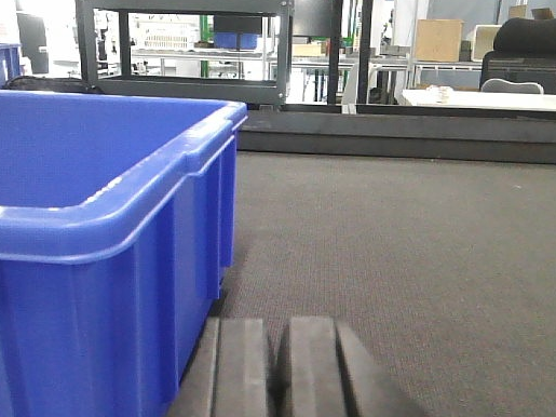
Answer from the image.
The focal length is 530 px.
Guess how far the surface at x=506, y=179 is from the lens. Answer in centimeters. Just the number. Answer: 91.6
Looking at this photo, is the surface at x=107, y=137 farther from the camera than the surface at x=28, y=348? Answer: Yep.
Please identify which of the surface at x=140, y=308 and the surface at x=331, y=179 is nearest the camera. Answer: surface at x=140, y=308
